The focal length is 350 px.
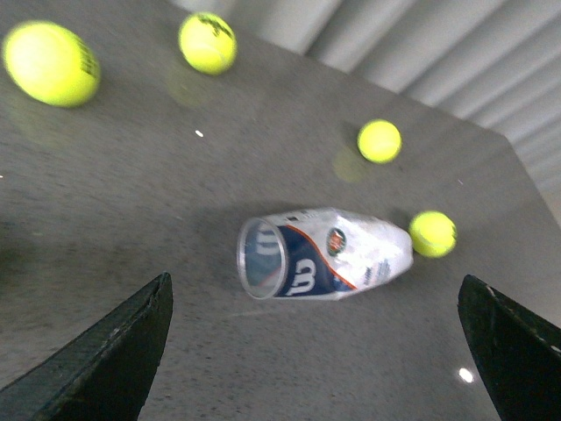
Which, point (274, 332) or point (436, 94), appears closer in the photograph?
point (274, 332)

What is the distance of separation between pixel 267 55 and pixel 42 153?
395mm

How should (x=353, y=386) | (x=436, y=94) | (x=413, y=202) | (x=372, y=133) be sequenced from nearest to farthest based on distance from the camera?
(x=353, y=386) → (x=372, y=133) → (x=413, y=202) → (x=436, y=94)

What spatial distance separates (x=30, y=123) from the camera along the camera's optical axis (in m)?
0.307

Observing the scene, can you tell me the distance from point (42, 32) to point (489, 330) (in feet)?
1.188

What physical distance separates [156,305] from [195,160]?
1.051ft

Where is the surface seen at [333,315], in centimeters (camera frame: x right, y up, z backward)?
(6.1, -11.4, -40.1)

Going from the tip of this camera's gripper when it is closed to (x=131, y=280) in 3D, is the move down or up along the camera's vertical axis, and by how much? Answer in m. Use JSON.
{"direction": "down", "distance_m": 0.033}

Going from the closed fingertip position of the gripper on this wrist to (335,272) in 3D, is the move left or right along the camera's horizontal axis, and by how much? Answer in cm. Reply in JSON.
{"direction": "right", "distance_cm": 4.6}

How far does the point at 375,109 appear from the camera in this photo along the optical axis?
70.3cm

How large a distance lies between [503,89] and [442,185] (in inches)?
13.35

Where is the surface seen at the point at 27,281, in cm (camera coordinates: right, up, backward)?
(-18.5, -4.8, -25.4)

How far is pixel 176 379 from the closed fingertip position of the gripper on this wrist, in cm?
23.2

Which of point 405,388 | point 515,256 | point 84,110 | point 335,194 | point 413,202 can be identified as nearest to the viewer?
point 84,110

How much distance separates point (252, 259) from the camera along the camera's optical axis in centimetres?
35.3

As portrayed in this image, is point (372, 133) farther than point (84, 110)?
Yes

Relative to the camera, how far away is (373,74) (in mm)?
727

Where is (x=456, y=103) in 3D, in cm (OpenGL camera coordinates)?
(43.8, 28.0, -86.4)

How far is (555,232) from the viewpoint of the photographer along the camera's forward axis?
101.0cm

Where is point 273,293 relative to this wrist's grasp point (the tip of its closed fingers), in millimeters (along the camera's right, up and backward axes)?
(-15, -49, -215)

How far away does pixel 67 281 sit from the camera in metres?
0.268

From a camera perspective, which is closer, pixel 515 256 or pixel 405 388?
pixel 405 388

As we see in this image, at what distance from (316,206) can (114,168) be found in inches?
9.82

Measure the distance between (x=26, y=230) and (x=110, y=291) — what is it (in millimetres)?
79

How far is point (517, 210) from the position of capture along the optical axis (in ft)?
2.992

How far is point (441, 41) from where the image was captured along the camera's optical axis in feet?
2.159

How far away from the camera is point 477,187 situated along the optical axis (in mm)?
816
